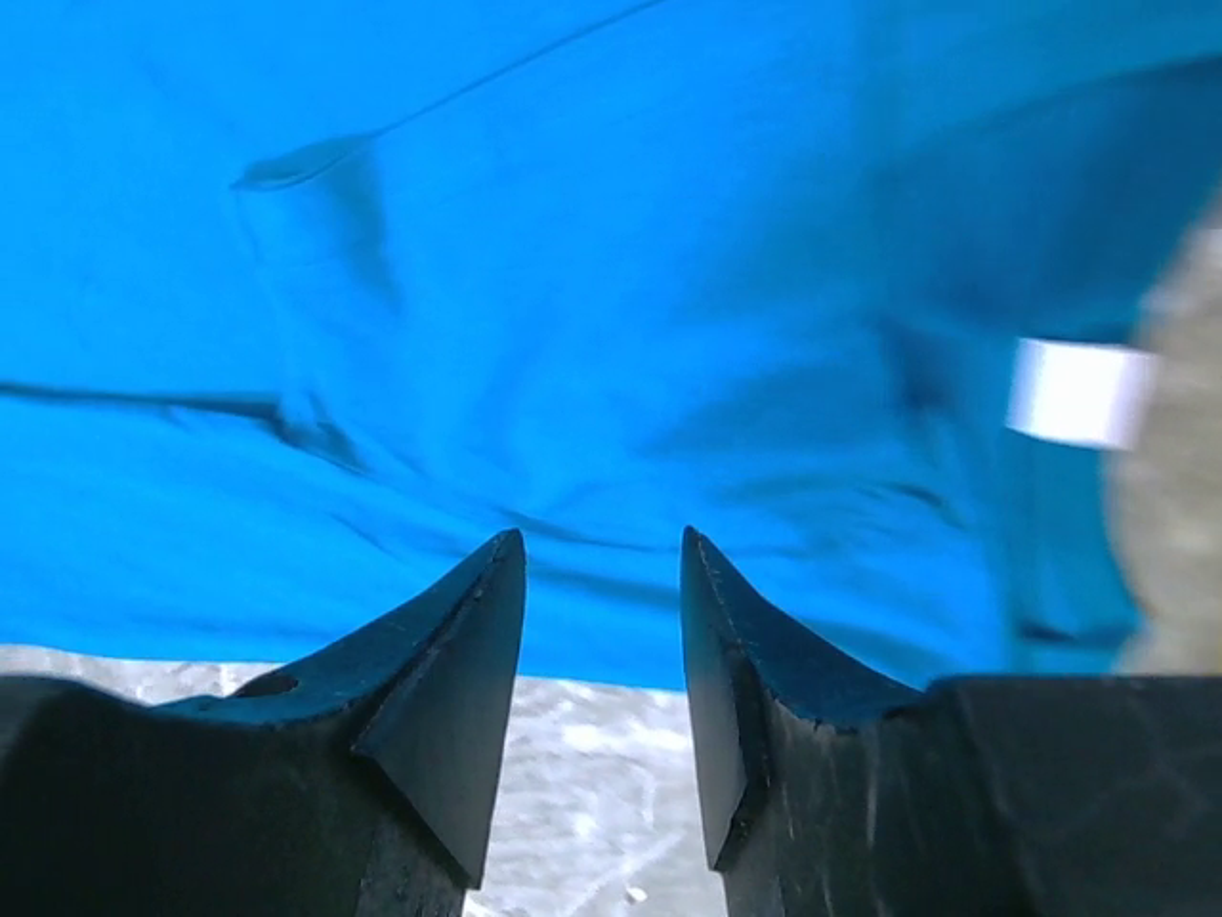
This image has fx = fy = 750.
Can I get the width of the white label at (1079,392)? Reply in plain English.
The true width of the white label at (1079,392) is 1.3 inches.
